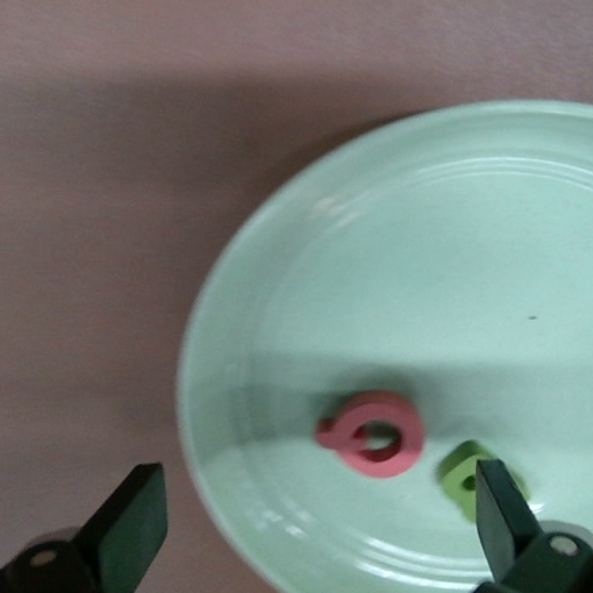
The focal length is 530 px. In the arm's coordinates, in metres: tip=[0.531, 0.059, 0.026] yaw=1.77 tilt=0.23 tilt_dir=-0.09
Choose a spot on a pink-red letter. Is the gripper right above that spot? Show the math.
Pink-red letter: pixel (371, 433)
Spot straight below the gripper: (327, 429)
Error right in the picture: about 0.015 m
Error up in the picture: about -0.004 m
Picture right, in the arm's axes = (cos(yaw), sin(yaw)) = (cos(1.77), sin(1.77)) = (-0.198, 0.980)
Picture up, in the arm's axes = (-sin(yaw), cos(yaw)) = (-0.980, -0.198)
Move = error right * picture right + error up * picture up = 0.015 * (-0.198, 0.980) + (-0.004) * (-0.980, -0.198) = (0.001, 0.015) m
New position = tip + move = (0.531, 0.059) + (0.001, 0.015) = (0.532, 0.074) m
Distance to move = sqrt(0.001^2 + 0.015^2) = 0.015 m
Lined up (within 0.02 m)? 0.015 < 0.02, so yes
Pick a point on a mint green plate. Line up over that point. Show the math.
Mint green plate: pixel (570, 249)
Spot straight below the gripper: (327, 429)
Error right in the picture: about 0.077 m
Error up in the picture: about 0.064 m
Picture right, in the arm's axes = (cos(yaw), sin(yaw)) = (cos(1.77), sin(1.77)) = (-0.198, 0.980)
Picture up, in the arm's axes = (-sin(yaw), cos(yaw)) = (-0.980, -0.198)
Move = error right * picture right + error up * picture up = 0.077 * (-0.198, 0.980) + 0.064 * (-0.980, -0.198) = (-0.078, 0.063) m
New position = tip + move = (0.531, 0.059) + (-0.078, 0.063) = (0.453, 0.122) m
Distance to move = sqrt((-0.078)^2 + 0.063^2) = 0.100 m
Lined up to begin with (within 0.02 m)? 0.100 >= 0.02, so no
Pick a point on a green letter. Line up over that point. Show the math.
Green letter: pixel (464, 467)
Spot straight below the gripper: (327, 429)
Error right in the picture: about 0.049 m
Error up in the picture: about -0.015 m
Picture right, in the arm's axes = (cos(yaw), sin(yaw)) = (cos(1.77), sin(1.77)) = (-0.198, 0.980)
Picture up, in the arm's axes = (-sin(yaw), cos(yaw)) = (-0.980, -0.198)
Move = error right * picture right + error up * picture up = 0.049 * (-0.198, 0.980) + (-0.015) * (-0.980, -0.198) = (0.005, 0.051) m
New position = tip + move = (0.531, 0.059) + (0.005, 0.051) = (0.536, 0.110) m
Distance to move = sqrt(0.005^2 + 0.051^2) = 0.051 m
Lined up to begin with (within 0.02 m)? 0.051 >= 0.02, so no
